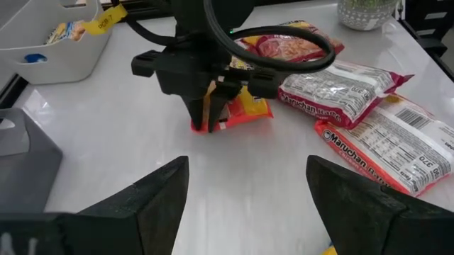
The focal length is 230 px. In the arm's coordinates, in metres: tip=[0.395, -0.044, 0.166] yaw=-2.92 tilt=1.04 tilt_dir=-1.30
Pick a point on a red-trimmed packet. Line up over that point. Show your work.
Red-trimmed packet: pixel (338, 93)
Going straight down, the gripper lands at: (253, 248)
Offset right in the picture ≈ 0.114 m
Offset up in the picture ≈ 0.158 m
Picture right, in the arm's axes = (cos(yaw), sin(yaw)) = (cos(-2.92), sin(-2.92)) = (-0.976, -0.220)
Picture up, in the arm's axes = (-sin(yaw), cos(yaw)) = (0.220, -0.976)
Move = offset right × picture right + offset up × picture up = 0.114 × (-0.976, -0.220) + 0.158 × (0.220, -0.976) = (-0.077, -0.179) m
New position = tip + move = (0.395, -0.044) + (-0.077, -0.179) = (0.318, -0.223) m
Length of the move = √((-0.077)² + (-0.179)²) = 0.195 m
Lined up before moving (within 0.02 m)? 0.195 ≥ 0.02, so no
